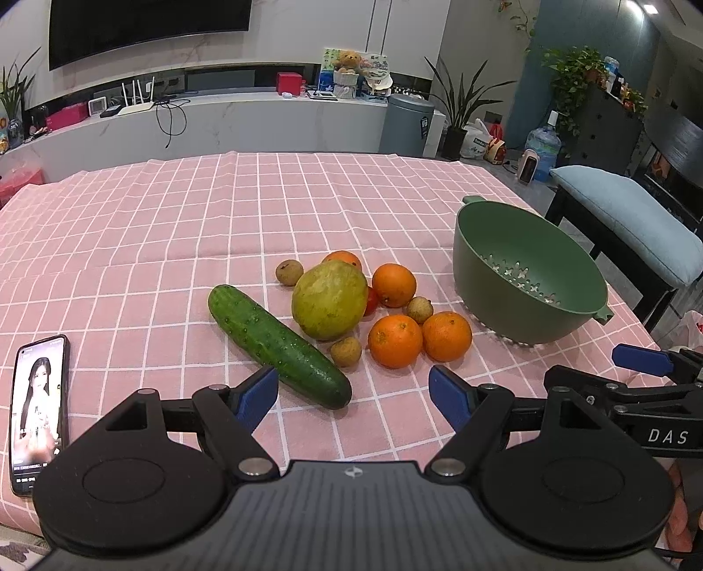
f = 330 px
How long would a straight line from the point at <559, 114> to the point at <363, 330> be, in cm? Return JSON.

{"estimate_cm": 289.6}

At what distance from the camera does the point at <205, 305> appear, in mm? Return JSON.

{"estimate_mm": 325}

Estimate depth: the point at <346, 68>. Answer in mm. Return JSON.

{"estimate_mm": 1689}

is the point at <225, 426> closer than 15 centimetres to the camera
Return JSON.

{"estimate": true}

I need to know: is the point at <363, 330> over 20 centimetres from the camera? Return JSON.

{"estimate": true}

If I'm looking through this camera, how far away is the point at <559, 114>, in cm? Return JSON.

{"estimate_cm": 209.0}

